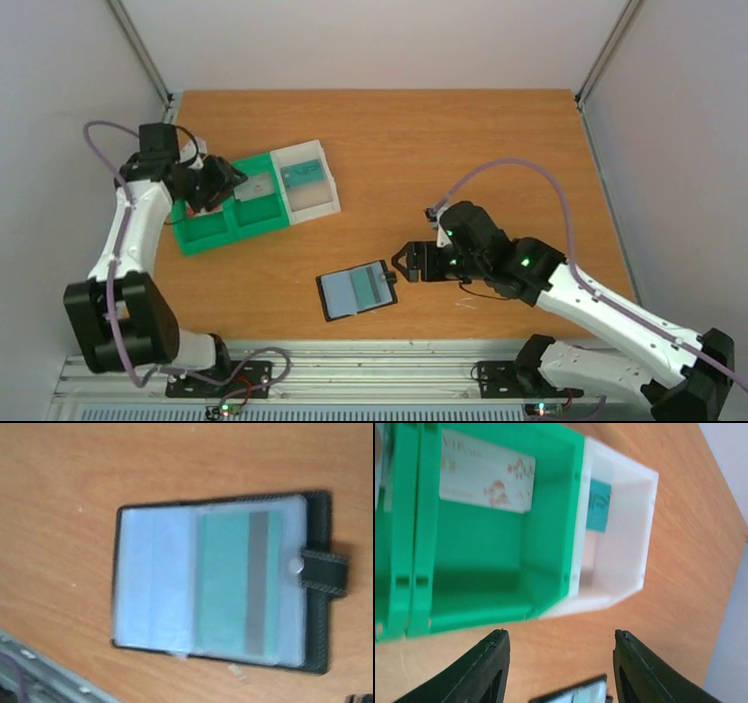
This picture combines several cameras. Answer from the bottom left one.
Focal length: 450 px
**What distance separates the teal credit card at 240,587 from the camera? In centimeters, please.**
Approx. 27.2cm

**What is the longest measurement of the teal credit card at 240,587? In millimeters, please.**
Approx. 87mm

